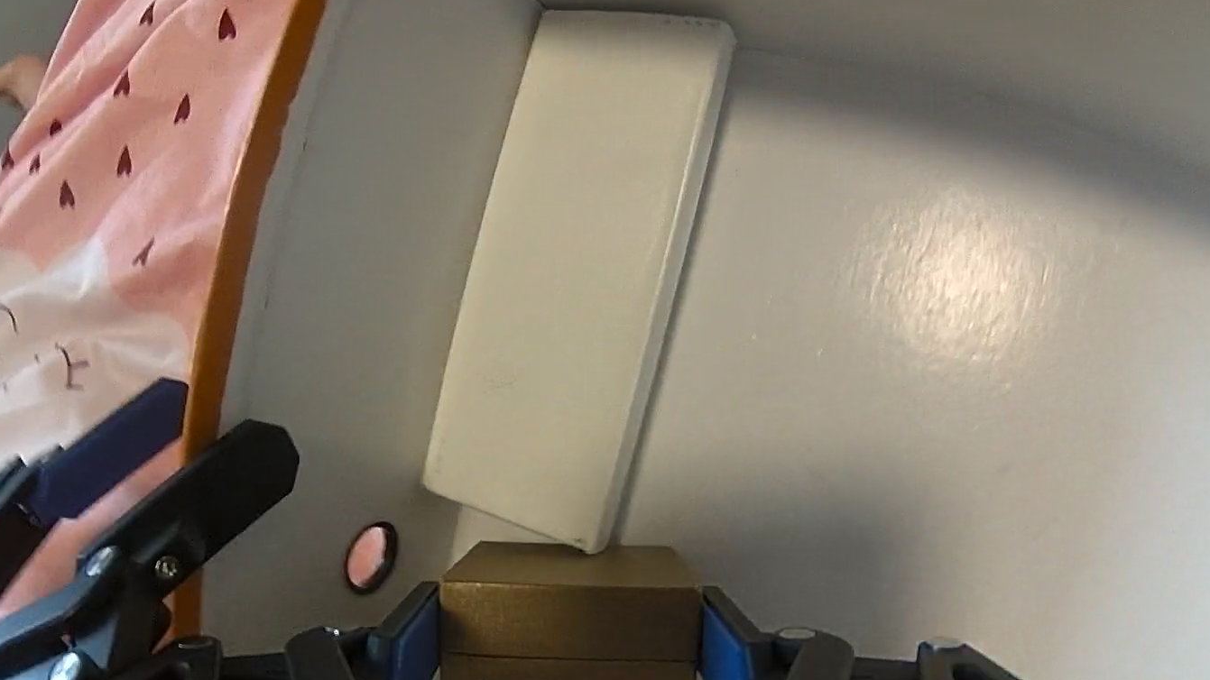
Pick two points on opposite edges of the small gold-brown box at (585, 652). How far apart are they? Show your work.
True span ≈ 4.7 cm
Edge pixels: (441, 649), (696, 655)
Span in pixels = √((696 − 441)² + (655 − 649)²) = 255 px
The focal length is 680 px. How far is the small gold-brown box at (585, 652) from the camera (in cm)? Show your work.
Distance = focal length × true span ÷ span in pixels = 680 × 4.7 ÷ 255 = 12.5 cm
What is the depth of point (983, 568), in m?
0.161
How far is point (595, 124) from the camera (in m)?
0.174
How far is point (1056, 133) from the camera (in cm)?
14.0
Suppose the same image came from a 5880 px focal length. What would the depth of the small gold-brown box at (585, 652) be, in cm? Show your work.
Distance = focal length × true span ÷ span in pixels = 5880 × 4.7 ÷ 255 = 108.4 cm
